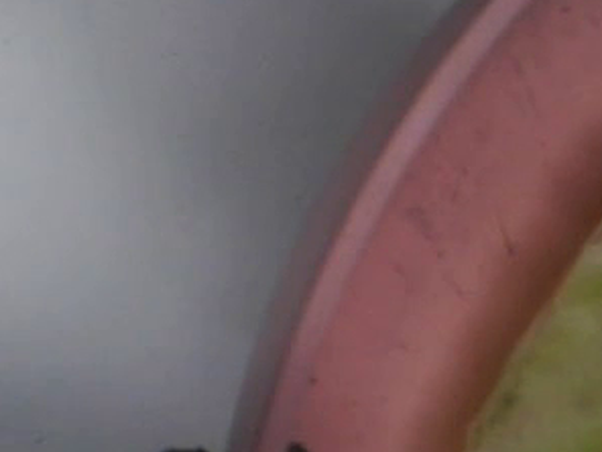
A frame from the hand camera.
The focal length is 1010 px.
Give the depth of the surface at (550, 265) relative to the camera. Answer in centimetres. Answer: Roughly 14.0 centimetres
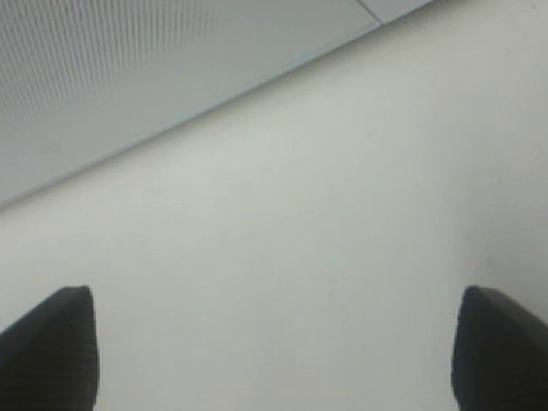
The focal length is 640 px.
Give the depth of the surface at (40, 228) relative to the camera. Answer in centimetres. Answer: Roughly 37.9 centimetres
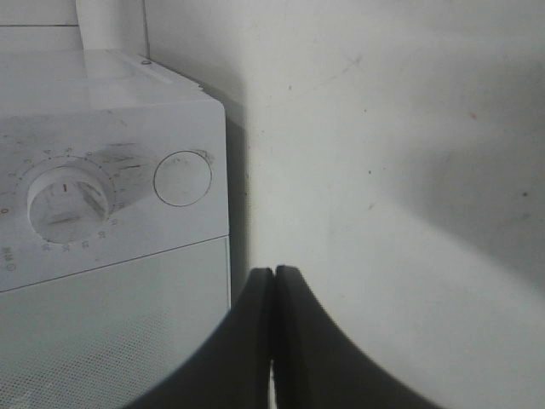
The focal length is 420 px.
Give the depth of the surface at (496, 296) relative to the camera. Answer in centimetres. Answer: Roughly 13.4 centimetres
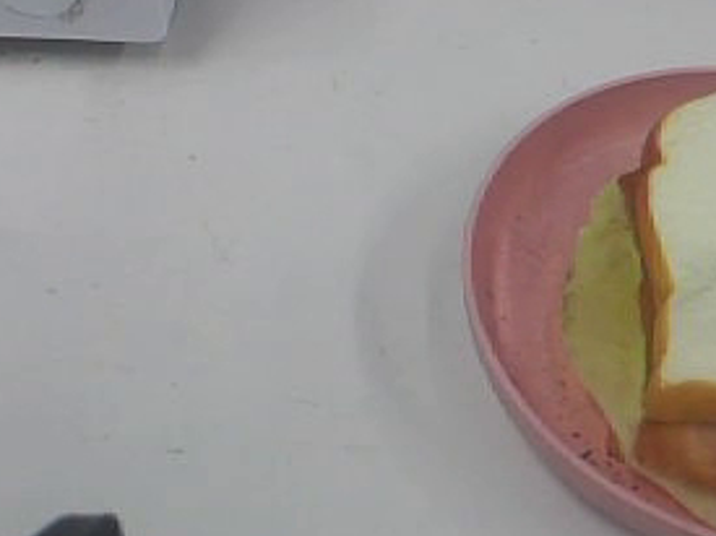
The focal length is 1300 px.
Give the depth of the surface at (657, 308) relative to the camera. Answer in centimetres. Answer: Roughly 38.9 centimetres
